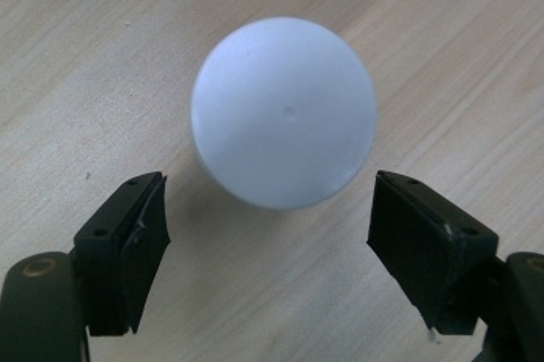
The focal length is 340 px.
(1) How much is the width of the round white cap at column 285, row 104? (in centimetres) Leave out the unit.
Solution: 4.0
(2) Can you tell how far the round white cap at column 285, row 104 is from the camera? (in centimetres) Leave out the unit.
Solution: 7.1
